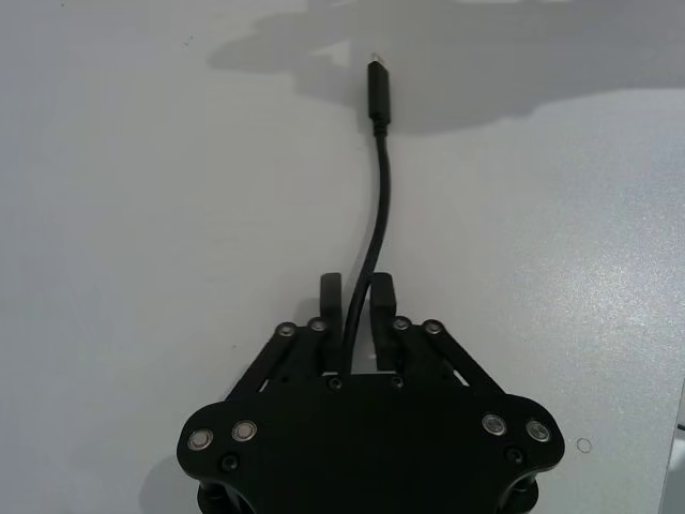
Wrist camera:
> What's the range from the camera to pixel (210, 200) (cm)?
Depth: 21.6cm.
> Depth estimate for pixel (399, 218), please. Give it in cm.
I'd say 19.7cm.
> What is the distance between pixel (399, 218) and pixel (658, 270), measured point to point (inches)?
Somewhere around 4.3in.
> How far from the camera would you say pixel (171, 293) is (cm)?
Roughly 20.5cm from the viewpoint.
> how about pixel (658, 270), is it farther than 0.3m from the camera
Nope.
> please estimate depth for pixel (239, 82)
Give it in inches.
I'd estimate 9.4in.
